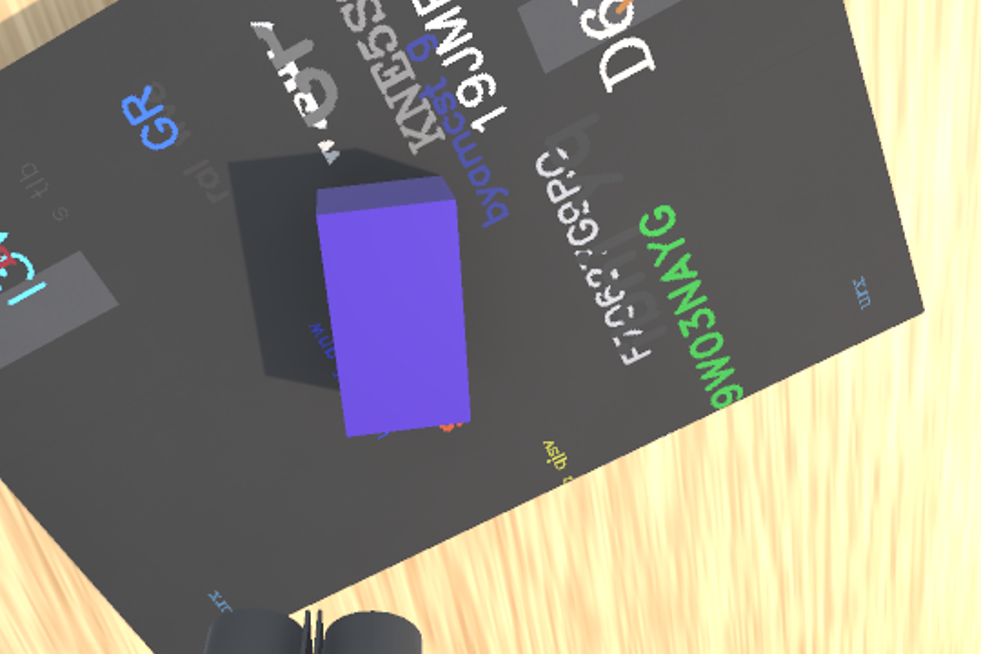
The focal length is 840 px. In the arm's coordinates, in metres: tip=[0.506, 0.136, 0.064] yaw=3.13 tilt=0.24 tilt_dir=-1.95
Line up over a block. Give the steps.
Block: pixel (395, 304)
Going straight down, the gripper lands at: (319, 356)
Error right in the picture ~ 0.017 m
Error up in the picture ~ 0.023 m
Picture right, in the arm's axes = (cos(yaw), sin(yaw)) = (cos(3.13), sin(3.13)) = (-1.000, 0.012)
Picture up, in the arm's axes = (-sin(yaw), cos(yaw)) = (-0.012, -1.000)
Move = error right * picture right + error up * picture up = 0.017 * (-1.000, 0.012) + 0.023 * (-0.012, -1.000) = (-0.017, -0.023) m
New position = tip + move = (0.506, 0.136) + (-0.017, -0.023) = (0.489, 0.113) m
Distance to move = sqrt((-0.017)**2 + (-0.023)**2) = 0.029 m
Lined up to begin with (within 0.02 m)? 0.029 >= 0.02, so no
